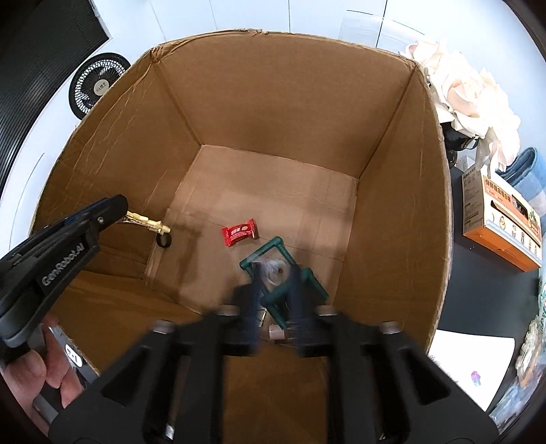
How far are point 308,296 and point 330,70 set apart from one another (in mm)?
186

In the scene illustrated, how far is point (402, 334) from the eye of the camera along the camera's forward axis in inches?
2.39

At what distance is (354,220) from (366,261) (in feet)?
0.352

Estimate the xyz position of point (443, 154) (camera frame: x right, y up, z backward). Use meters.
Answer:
(0.091, 0.033, -0.082)

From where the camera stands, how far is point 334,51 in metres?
0.134

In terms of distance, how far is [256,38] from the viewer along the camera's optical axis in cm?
14.1

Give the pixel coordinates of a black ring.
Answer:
(164, 240)

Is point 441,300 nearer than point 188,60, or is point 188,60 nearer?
point 441,300

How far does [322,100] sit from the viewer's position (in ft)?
0.636

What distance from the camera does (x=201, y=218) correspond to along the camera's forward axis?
0.303 metres

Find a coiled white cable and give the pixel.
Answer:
[277, 270]

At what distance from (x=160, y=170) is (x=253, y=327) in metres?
0.279

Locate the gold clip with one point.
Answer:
[147, 221]

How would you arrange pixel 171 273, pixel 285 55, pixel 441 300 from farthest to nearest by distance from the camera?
1. pixel 171 273
2. pixel 285 55
3. pixel 441 300

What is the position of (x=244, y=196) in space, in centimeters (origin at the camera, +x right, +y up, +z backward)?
(-4.2, 2.9, -30.9)

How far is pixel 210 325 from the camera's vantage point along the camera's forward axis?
73 mm

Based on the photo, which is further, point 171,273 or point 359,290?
point 171,273

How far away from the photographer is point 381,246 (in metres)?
0.154

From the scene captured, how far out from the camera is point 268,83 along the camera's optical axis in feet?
0.635
